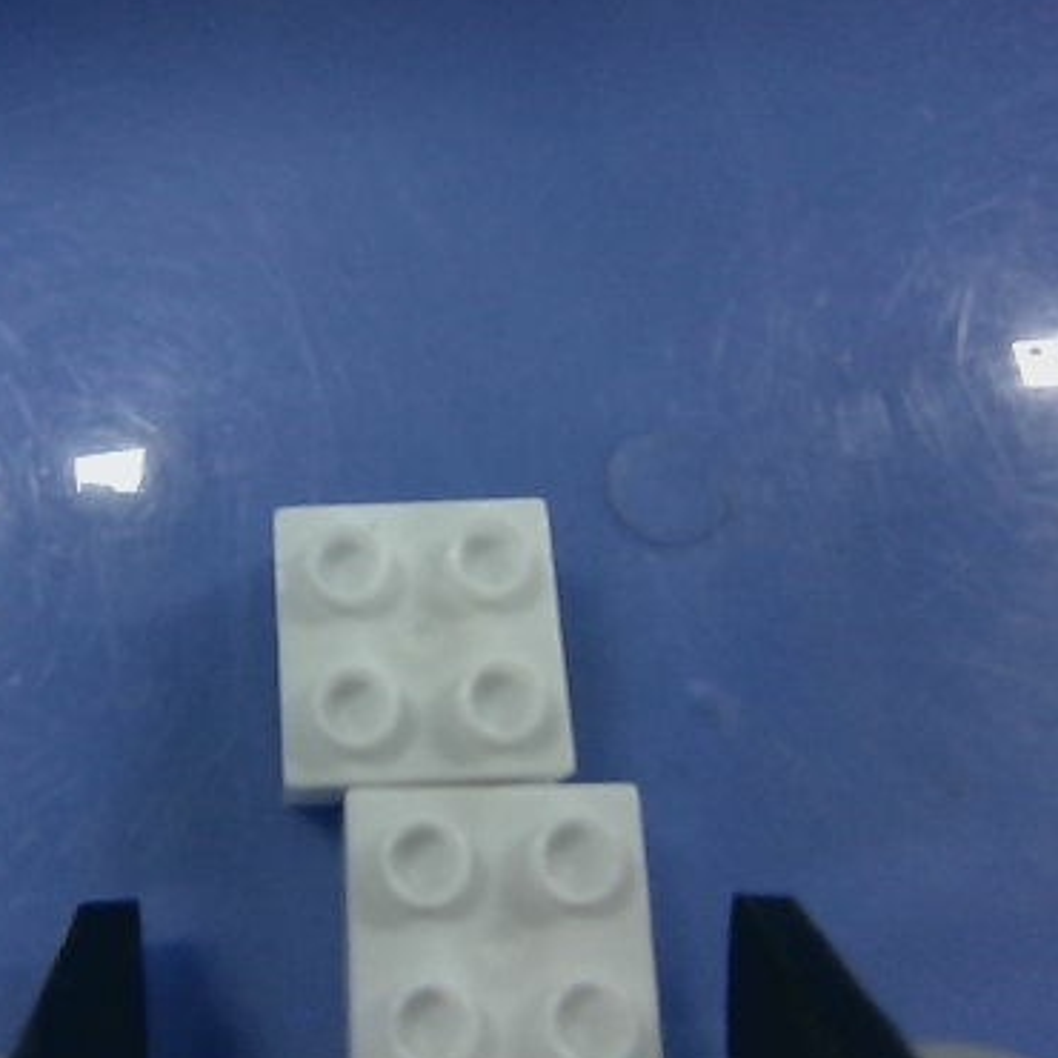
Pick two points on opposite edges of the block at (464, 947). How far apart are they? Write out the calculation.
Real size ≈ 3.1 cm
Opposite edges: (350, 951), (650, 943)
Size in the image = √((650 - 350)² + (951 - 943)²) = 300 px
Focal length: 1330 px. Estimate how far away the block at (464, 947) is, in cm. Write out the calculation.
Distance = focal length · real size / size in the image = 1330 · 3.1 / 300 = 13.7 cm
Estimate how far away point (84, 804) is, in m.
0.163
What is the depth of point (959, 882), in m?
0.163
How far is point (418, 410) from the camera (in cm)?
18.2
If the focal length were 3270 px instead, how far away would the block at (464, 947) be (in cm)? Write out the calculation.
Distance = focal length · real size / size in the image = 3270 · 3.1 / 300 = 33.8 cm
